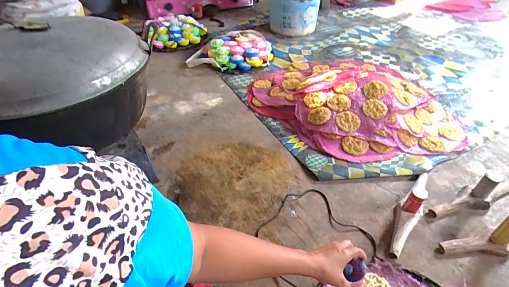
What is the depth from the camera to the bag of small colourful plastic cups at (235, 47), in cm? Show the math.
Opposite edges: (208, 57), (270, 43)
Physical span parallel to the image plane ~ 31.2 cm
Apparent span = sqrt((270 - 208)**2 + (57 - 43)**2) = 64 px
Focal length ~ 280 px
Depth = focal length * physical span / apparent span = 280 * 31.2 / 64 = 136.5 cm
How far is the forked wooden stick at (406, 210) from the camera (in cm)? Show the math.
Opposite edges: (426, 173), (393, 257)
Physical span parallel to the image plane ~ 22.8 cm
Apparent span = sqrt((426 - 393)**2 + (257 - 173)**2) = 90 px
Depth = focal length * physical span / apparent span = 280 * 22.8 / 90 = 70.9 cm
